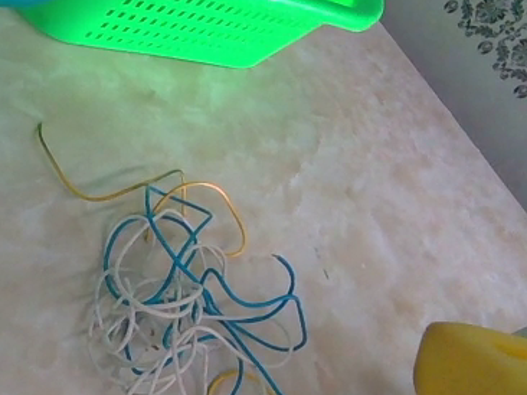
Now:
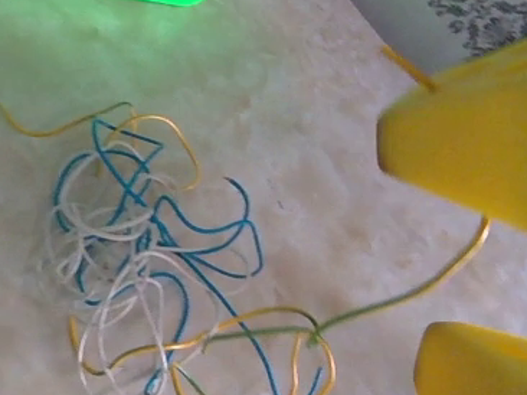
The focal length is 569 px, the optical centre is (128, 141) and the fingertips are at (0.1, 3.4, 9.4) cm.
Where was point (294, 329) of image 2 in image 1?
out of view
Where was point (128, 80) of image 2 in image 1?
[181, 142]
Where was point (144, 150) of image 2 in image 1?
[194, 219]
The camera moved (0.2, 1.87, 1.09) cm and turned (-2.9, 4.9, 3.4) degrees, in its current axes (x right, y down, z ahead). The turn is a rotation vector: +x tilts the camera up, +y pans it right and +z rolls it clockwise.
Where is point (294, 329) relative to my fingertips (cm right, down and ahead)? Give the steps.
In image 1: out of view, so can't triangulate
Depth: about 29.6 cm
Right of the camera = (x - centre x) * depth / focal length = (294 - 128) * 29.6 / 569 = 8.6 cm
Down from the camera = (y - centre y) * depth / focal length = (329 - 141) * 29.6 / 569 = 9.8 cm
From the fingertips = (right, down, depth) - fingertips = (8.6, 9.8, 29.6) - (0.1, 3.4, 9.4) = (8.5, 6.4, 20.2) cm
Between the fingers? no
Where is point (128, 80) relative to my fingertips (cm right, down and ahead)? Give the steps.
In image 1: (181, 142)
Lens distortion: small
With the camera's turn undone = (181, 142) rotated by (2.9, -4.9, -3.4) degrees = (131, 112)
Shift in y = 112 - 80 = 32 px
Pixels from centre = 112 - 141 = -29 px
Depth = (focal length * move down - pixels from centre * move ahead) / shift = (569 * 1.87 - (-29) * 1.09) / 32 = (1064.03 - (-31.61)) / 32 = 1095.64 / 32 = 34.2 cm
Right of the camera = (x - centre x) * depth / focal length = (128 - 128) * 34.2 / 569 = 0.0 cm
Down from the camera = (y - centre y) * depth / focal length = (80 - 141) * 34.2 / 569 = -3.7 cm
From the fingertips = (right, down, depth) - fingertips = (0.0, -3.7, 34.2) - (0.1, 3.4, 9.4) = (-0.1, -7.1, 24.8) cm
Between the fingers? no
